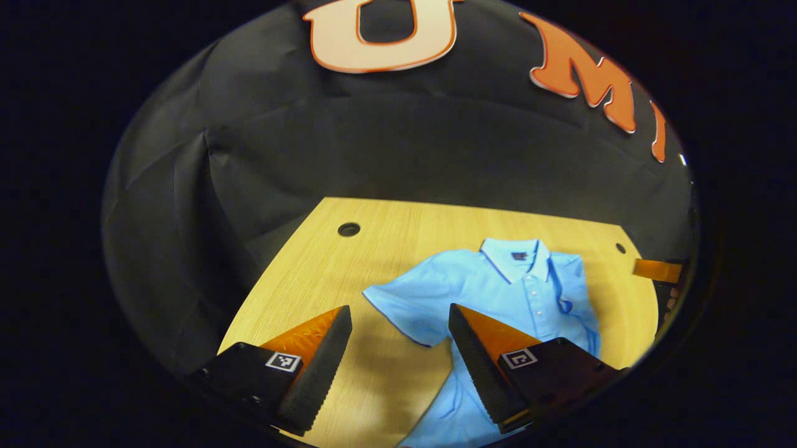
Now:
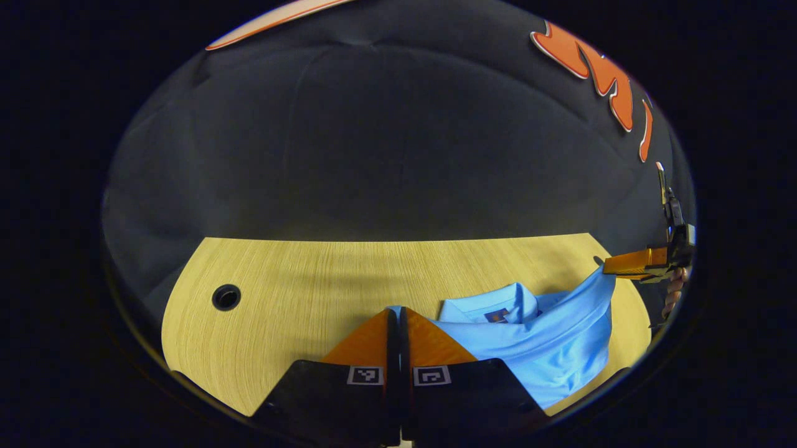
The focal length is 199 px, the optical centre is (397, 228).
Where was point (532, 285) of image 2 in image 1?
[551, 246]
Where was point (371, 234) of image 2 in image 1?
[447, 198]
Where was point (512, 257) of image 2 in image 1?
[539, 226]
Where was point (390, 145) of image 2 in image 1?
[460, 147]
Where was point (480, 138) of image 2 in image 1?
[507, 144]
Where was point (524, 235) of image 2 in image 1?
[550, 213]
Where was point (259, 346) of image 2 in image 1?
[368, 254]
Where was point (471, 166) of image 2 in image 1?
[504, 160]
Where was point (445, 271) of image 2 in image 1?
[490, 226]
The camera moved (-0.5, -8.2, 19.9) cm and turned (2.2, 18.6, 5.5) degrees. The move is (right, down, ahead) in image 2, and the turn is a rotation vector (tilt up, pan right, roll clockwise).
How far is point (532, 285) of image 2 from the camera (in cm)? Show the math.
Same point in image 1: (551, 246)
Lens distortion: too large to triangulate
Depth by eye ≈ 28.9 cm
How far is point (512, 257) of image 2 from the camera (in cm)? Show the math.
Same point in image 1: (539, 226)
Lens distortion: too large to triangulate
Depth by eye ≈ 34.2 cm
